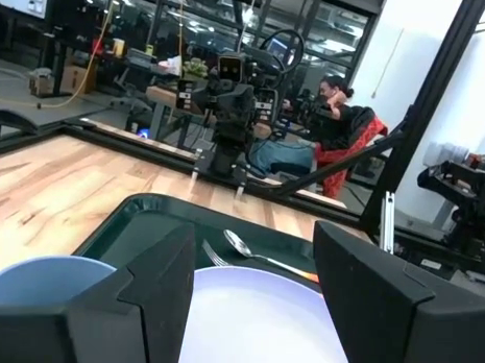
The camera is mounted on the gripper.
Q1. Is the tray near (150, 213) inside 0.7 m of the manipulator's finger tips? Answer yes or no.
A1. Yes

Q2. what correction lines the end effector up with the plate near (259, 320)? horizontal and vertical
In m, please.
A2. Right by 0.029 m / down by 0.214 m

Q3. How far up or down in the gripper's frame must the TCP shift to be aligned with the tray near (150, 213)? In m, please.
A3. Down by 0.176 m

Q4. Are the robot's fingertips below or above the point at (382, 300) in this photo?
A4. Above

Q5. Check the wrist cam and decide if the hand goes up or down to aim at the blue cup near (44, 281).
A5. Down

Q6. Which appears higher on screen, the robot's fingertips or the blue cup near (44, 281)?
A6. The robot's fingertips

